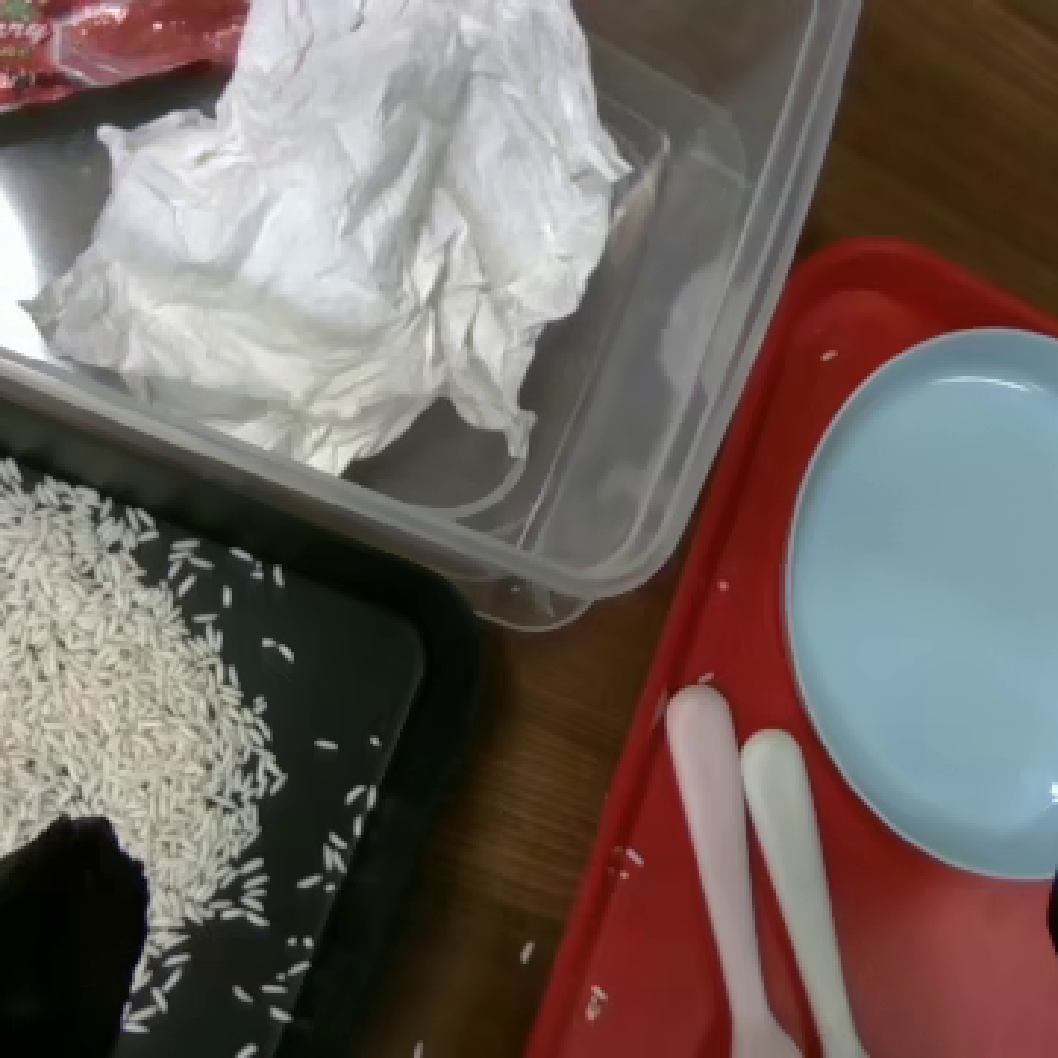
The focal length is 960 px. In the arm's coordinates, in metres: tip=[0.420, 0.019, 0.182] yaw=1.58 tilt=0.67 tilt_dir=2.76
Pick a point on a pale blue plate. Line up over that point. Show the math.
Pale blue plate: at (1012, 586)
Going straight down, the gripper lands at: (403, 742)
Error right in the image ~ 0.212 m
Error up in the image ~ 0.052 m
Image right, in the arm's axes = (cos(yaw), sin(yaw)) = (cos(1.58), sin(1.58)) = (-0.009, 1.000)
Image up, in the arm's axes = (-sin(yaw), cos(yaw)) = (-1.000, -0.009)
Move = error right * image right + error up * image up = 0.212 * (-0.009, 1.000) + 0.052 * (-1.000, -0.009) = (-0.054, 0.212) m
Target = tip + move = (0.420, 0.019) + (-0.054, 0.212) = (0.366, 0.231) m
Length of the move = sqrt((-0.054)**2 + 0.212**2) = 0.219 m
Lined up before the move (within 0.02 m)? 0.219 >= 0.02, so no
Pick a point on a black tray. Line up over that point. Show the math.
Black tray: at (377, 689)
Going straight down, the gripper lands at: (403, 742)
Error right in the image ~ -0.008 m
Error up in the image ~ 0.015 m
Image right, in the arm's axes = (cos(yaw), sin(yaw)) = (cos(1.58), sin(1.58)) = (-0.009, 1.000)
Image up, in the arm's axes = (-sin(yaw), cos(yaw)) = (-1.000, -0.009)
Move = error right * image right + error up * image up = -0.008 * (-0.009, 1.000) + 0.015 * (-1.000, -0.009) = (-0.015, -0.008) m
Target = tip + move = (0.420, 0.019) + (-0.015, -0.008) = (0.405, 0.011) m
Length of the move = sqrt((-0.015)**2 + (-0.008)**2) = 0.017 m
Lined up before the move (within 0.02 m)? 0.017 < 0.02, so yes
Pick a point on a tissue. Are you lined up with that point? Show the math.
Tissue: at (351, 233)
Going straight down, the gripper lands at: (403, 742)
Error right in the image ~ -0.023 m
Error up in the image ~ 0.130 m
Image right, in the arm's axes = (cos(yaw), sin(yaw)) = (cos(1.58), sin(1.58)) = (-0.009, 1.000)
Image up, in the arm's axes = (-sin(yaw), cos(yaw)) = (-1.000, -0.009)
Move = error right * image right + error up * image up = -0.023 * (-0.009, 1.000) + 0.130 * (-1.000, -0.009) = (-0.130, -0.024) m
Target = tip + move = (0.420, 0.019) + (-0.130, -0.024) = (0.290, -0.005) m
Length of the move = sqrt((-0.130)**2 + (-0.024)**2) = 0.132 m
Lined up (within 0.02 m)? 0.132 >= 0.02, so no
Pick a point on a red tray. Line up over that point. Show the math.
Red tray: at (959, 994)
Going straight down, the gripper lands at: (403, 742)
Error right in the image ~ 0.186 m
Error up in the image ~ -0.086 m
Image right, in the arm's axes = (cos(yaw), sin(yaw)) = (cos(1.58), sin(1.58)) = (-0.009, 1.000)
Image up, in the arm's axes = (-sin(yaw), cos(yaw)) = (-1.000, -0.009)
Move = error right * image right + error up * image up = 0.186 * (-0.009, 1.000) + (-0.086) * (-1.000, -0.009) = (0.084, 0.187) m
Target = tip + move = (0.420, 0.019) + (0.084, 0.187) = (0.504, 0.206) m
Length of the move = sqrt(0.084**2 + 0.187**2) = 0.205 m
Lined up before the move (within 0.02 m)? 0.205 >= 0.02, so no
